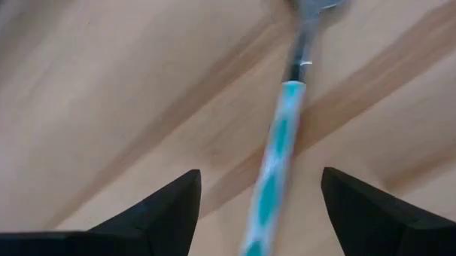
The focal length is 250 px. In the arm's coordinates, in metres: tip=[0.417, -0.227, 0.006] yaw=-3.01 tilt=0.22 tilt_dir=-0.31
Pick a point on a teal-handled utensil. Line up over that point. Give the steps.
Teal-handled utensil: at (275, 166)
Where the gripper would land: (262, 175)
Error right in the image ≈ 0.006 m
Error up in the image ≈ 0.004 m
Image right, in the arm's axes = (cos(yaw), sin(yaw)) = (cos(-3.01), sin(-3.01)) = (-0.991, -0.131)
Image up, in the arm's axes = (-sin(yaw), cos(yaw)) = (0.131, -0.991)
Move = error right × image right + error up × image up = 0.006 × (-0.991, -0.131) + 0.004 × (0.131, -0.991) = (-0.005, -0.005) m
Goal = tip + move = (0.417, -0.227) + (-0.005, -0.005) = (0.412, -0.232) m
Length of the move = √((-0.005)² + (-0.005)²) = 0.007 m
Lined up before moving (within 0.02 m)? 0.007 < 0.02, so yes
